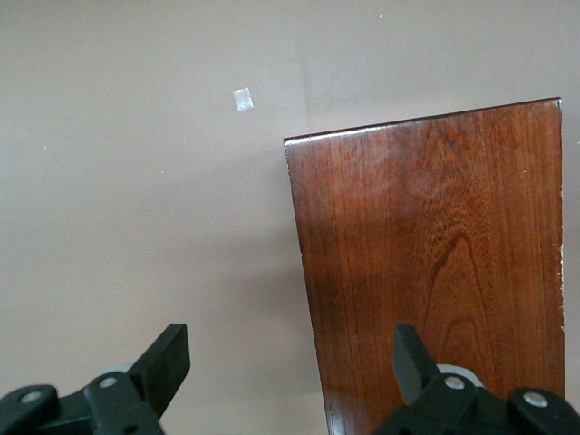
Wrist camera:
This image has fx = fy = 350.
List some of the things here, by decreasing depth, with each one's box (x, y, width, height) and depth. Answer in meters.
white tape piece: [233, 88, 21, 23]; 0.514 m
brown wooden board: [285, 99, 279, 336]; 0.338 m

